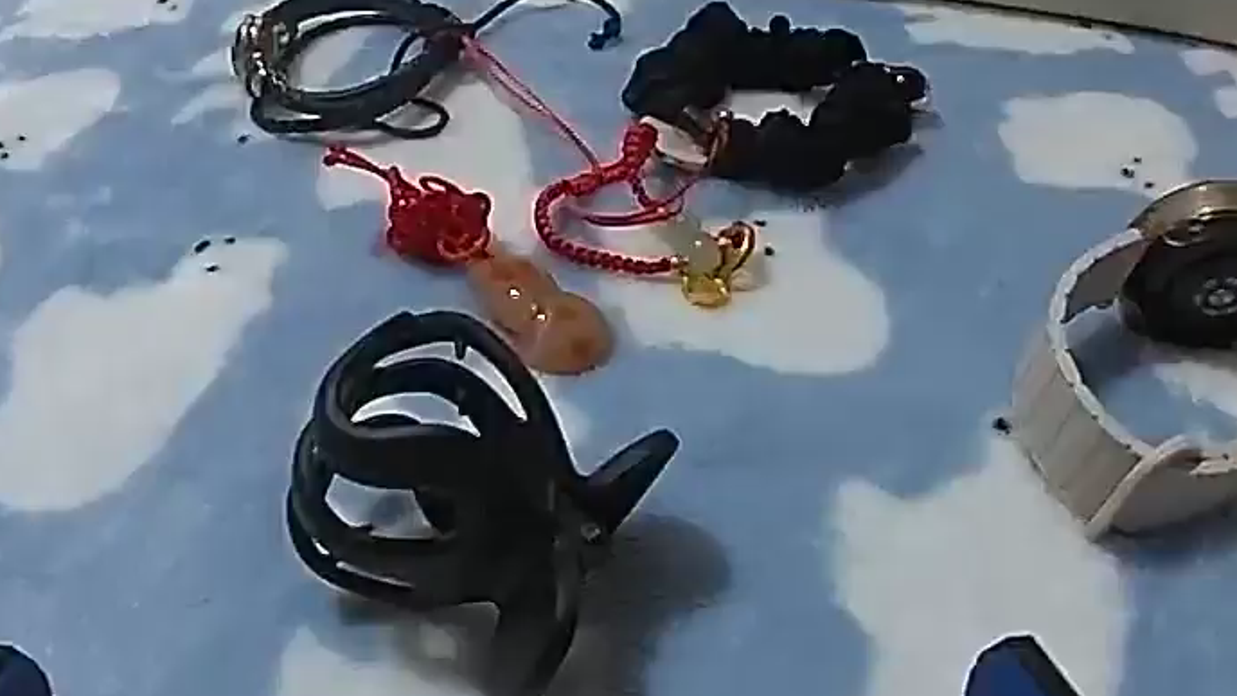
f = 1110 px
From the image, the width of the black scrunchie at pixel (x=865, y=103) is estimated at 68 mm.
